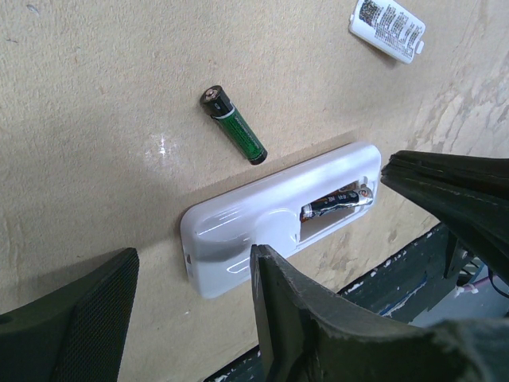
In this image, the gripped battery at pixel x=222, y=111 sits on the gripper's right.
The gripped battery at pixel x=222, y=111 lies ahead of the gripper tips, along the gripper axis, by 3.7 centimetres.
